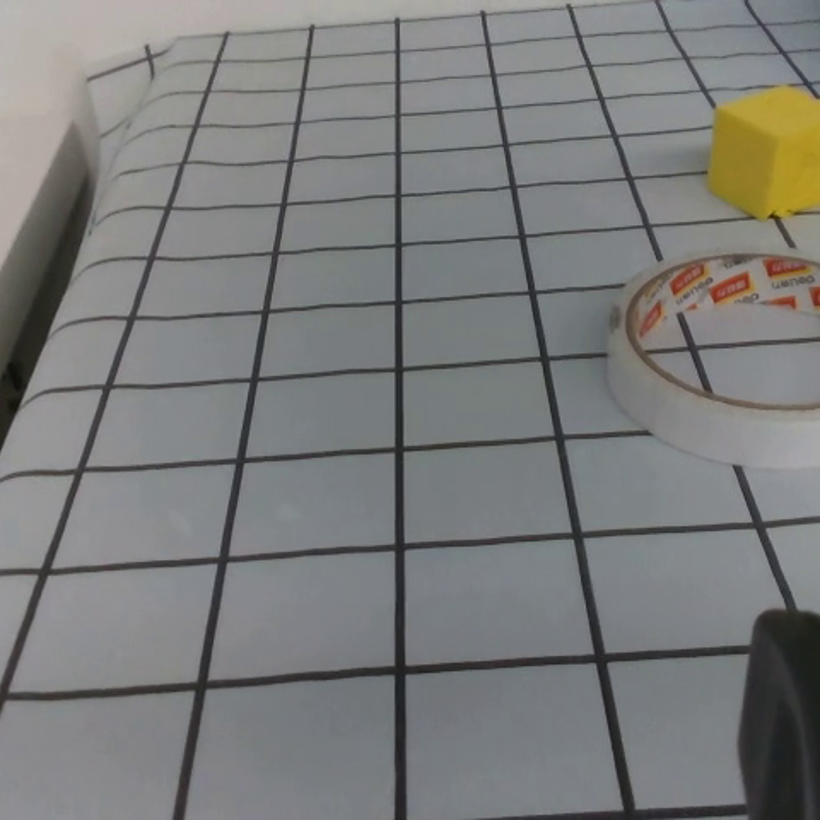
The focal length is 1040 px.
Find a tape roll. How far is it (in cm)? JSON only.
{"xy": [762, 356], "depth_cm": 34.2}
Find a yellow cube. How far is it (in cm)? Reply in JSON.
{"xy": [778, 151], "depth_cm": 38.8}
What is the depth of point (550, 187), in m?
0.445
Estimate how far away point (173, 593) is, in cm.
27.9
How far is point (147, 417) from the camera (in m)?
0.338
